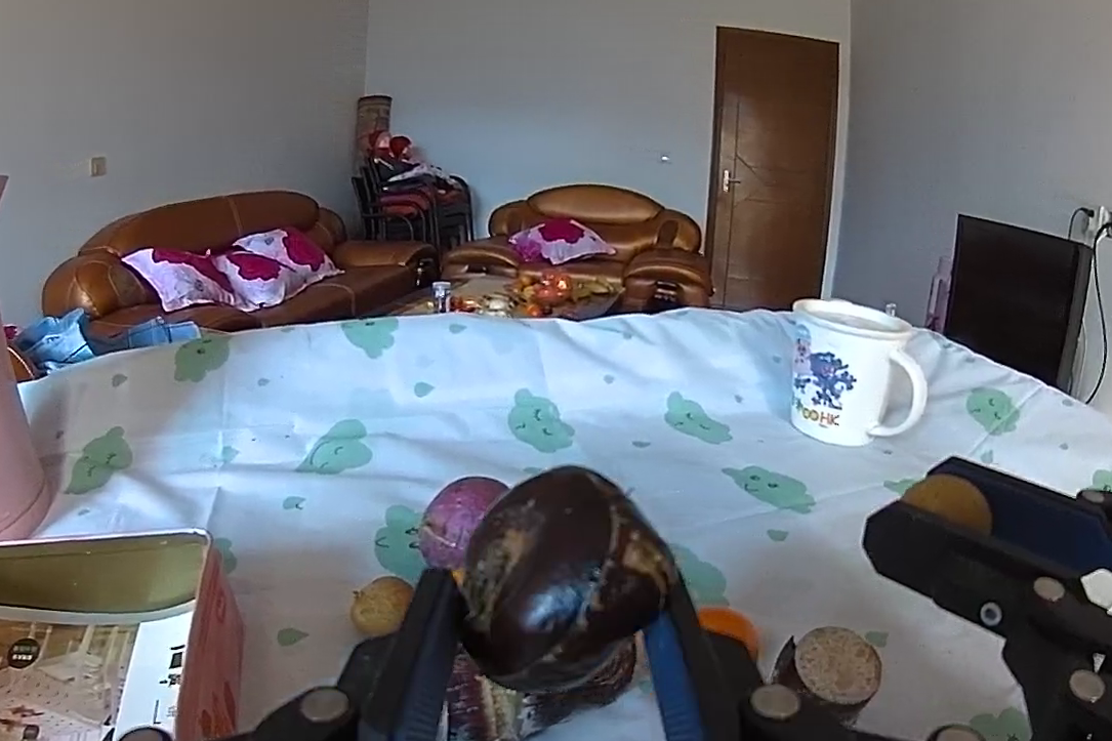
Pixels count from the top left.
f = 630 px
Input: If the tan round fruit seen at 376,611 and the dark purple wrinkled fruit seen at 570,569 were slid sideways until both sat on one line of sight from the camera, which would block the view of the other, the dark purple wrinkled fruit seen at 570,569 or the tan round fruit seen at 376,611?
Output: The dark purple wrinkled fruit.
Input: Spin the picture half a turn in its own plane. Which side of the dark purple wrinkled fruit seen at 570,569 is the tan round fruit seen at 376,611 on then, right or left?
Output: Right.
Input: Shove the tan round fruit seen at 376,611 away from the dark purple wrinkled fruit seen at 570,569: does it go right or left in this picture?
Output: Left.
